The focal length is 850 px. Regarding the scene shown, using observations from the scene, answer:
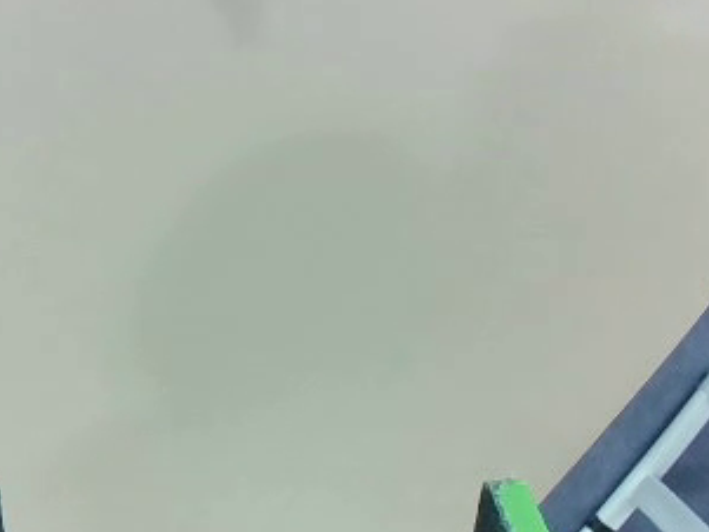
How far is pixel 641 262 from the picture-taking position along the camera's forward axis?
1.007ft

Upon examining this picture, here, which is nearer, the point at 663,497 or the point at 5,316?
the point at 5,316

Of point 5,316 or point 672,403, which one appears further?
point 672,403

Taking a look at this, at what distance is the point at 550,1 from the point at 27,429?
224mm

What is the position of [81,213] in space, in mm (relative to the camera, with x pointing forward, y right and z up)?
(249, -82, 16)

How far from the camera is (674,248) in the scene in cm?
30.9

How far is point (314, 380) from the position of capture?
28.4 cm

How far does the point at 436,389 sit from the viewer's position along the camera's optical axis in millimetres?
298

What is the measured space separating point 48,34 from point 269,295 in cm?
10.7

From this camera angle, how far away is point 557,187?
0.29 meters

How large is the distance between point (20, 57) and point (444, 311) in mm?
160

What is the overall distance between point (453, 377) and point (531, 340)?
32 millimetres

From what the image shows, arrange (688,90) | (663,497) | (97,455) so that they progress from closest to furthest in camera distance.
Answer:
(97,455) → (688,90) → (663,497)

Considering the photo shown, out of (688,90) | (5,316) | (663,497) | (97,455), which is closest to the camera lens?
(5,316)

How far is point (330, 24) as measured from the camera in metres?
0.25

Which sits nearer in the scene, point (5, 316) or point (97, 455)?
point (5, 316)

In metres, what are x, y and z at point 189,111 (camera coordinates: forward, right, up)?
(0.250, -0.049, 0.047)

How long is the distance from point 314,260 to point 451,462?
0.312 ft

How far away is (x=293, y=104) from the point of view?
25.8 cm

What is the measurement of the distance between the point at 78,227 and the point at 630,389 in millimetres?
213

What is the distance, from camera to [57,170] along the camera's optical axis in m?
0.24

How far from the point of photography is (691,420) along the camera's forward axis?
4.613ft

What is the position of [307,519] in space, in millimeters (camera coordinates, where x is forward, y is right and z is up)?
(299, -16, -91)
